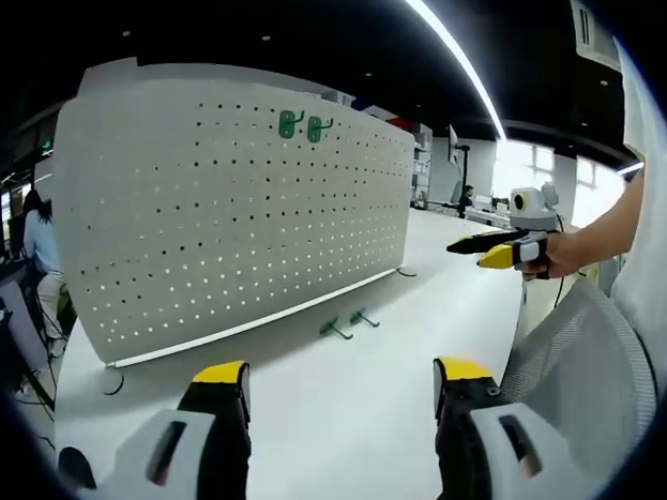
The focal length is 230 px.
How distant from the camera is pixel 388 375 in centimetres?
26.3

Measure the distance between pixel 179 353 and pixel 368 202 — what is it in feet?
1.46

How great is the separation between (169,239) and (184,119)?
0.15 m

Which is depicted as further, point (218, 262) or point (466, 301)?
point (466, 301)

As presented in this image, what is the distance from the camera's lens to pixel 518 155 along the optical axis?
382.6 centimetres

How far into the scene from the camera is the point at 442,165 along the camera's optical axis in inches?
190.42

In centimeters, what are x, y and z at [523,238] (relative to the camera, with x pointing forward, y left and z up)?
(22.3, -25.1, 1.8)

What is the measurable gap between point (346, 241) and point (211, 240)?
0.840 ft

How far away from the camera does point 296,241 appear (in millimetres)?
364

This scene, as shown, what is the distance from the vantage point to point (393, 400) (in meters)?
0.22

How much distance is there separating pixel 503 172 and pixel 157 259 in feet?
20.42

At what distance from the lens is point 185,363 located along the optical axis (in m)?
0.24

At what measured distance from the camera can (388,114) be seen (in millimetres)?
3998

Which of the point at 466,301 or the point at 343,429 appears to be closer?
the point at 343,429

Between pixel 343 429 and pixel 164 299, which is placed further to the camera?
pixel 164 299

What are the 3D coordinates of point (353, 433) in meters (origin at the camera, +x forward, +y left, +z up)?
(0.179, -0.020, -0.191)

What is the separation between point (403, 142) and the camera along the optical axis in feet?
1.60

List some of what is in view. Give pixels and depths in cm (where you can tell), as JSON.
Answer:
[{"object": "upright pegboard", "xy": [229, 210], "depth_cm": 27.6}, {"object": "seated person", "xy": [42, 247]}, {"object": "white desk", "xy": [347, 424], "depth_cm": 19.0}]
